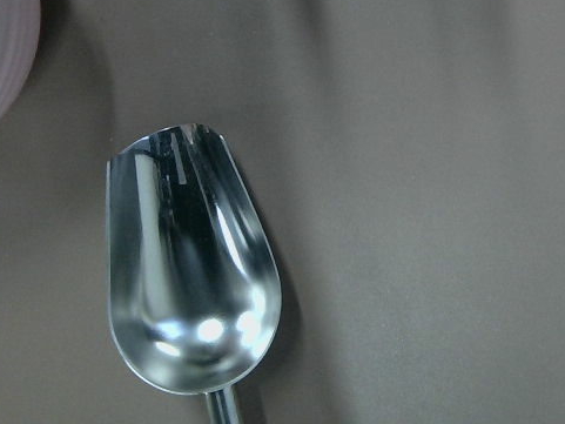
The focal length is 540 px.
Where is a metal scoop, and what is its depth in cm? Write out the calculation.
Location: (193, 276)
Endpoints: (190, 124), (197, 392)
Apparent span = sqrt((197 - 190)^2 + (392 - 124)^2) = 268 px
Real span: about 14.9 cm
Depth = focal length * real span / apparent span = 540 * 14.9 / 268 = 30.0 cm
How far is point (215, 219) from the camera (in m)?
0.314
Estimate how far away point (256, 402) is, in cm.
34.0
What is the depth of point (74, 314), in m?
0.340
